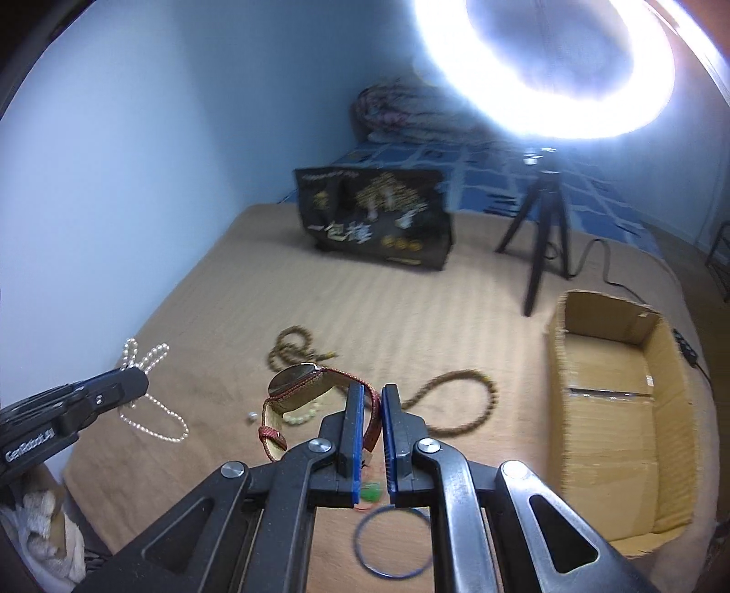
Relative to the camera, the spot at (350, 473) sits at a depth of 6.9 cm.
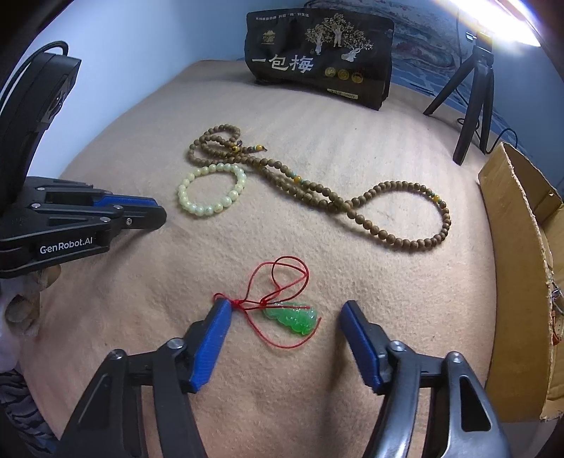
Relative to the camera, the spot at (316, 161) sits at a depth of 18.1 cm.
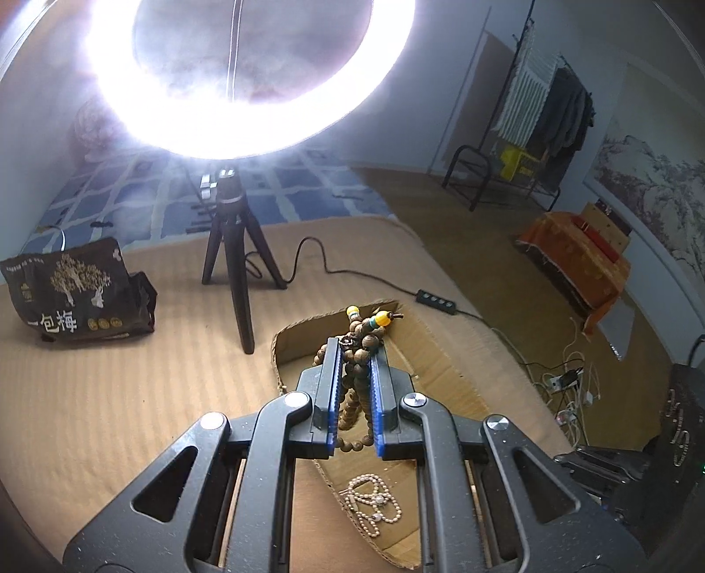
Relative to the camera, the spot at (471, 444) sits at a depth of 6.2 cm.
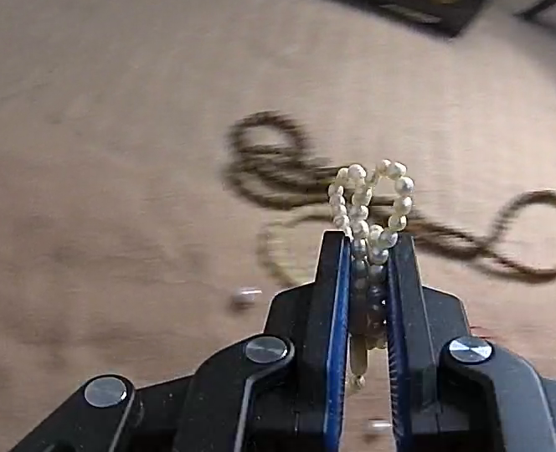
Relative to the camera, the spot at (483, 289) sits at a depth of 30.6 cm.
